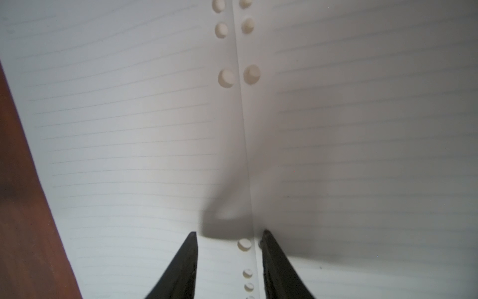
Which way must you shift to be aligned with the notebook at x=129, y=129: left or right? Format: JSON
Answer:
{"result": "left"}
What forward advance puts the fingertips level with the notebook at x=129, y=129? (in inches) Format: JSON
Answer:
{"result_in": 1.1}
